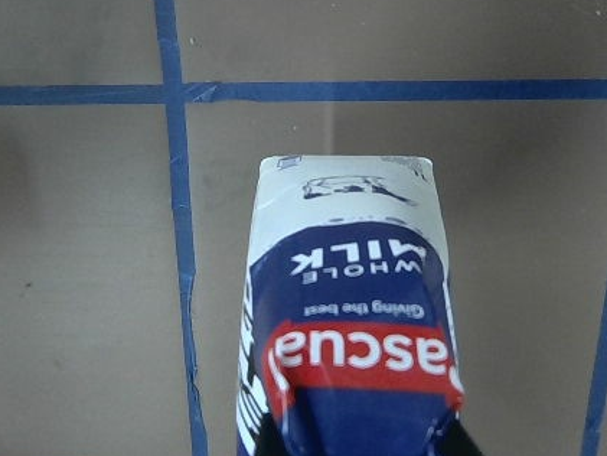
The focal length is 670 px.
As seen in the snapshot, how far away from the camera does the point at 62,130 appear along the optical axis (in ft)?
1.157

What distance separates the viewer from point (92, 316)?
392 millimetres

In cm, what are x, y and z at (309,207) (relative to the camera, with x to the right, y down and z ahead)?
(0.2, -0.7, 20.8)

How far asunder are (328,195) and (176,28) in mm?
164

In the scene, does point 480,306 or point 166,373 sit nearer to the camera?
point 480,306

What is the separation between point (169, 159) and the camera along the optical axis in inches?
13.99

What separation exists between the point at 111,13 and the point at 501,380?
29.3 cm

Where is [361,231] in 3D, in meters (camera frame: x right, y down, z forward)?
(0.017, 0.001, 0.192)

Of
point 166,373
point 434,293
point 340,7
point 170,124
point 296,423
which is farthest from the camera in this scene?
point 166,373

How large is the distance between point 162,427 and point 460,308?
196 millimetres

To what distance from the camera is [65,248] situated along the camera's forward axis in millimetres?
377

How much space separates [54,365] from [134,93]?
17.5 cm

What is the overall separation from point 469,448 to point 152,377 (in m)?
0.297

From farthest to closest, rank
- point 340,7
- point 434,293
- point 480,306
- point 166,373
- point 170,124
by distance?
point 166,373 → point 480,306 → point 170,124 → point 340,7 → point 434,293

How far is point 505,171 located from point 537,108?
35 mm

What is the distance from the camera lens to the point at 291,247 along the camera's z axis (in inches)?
7.61

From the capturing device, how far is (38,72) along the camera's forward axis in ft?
1.124

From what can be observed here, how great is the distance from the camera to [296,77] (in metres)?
0.336

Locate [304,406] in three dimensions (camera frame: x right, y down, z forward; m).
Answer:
(0.000, 0.040, 0.151)

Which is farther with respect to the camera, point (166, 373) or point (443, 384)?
point (166, 373)

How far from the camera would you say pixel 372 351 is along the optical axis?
0.521 ft

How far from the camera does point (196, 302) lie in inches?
15.14
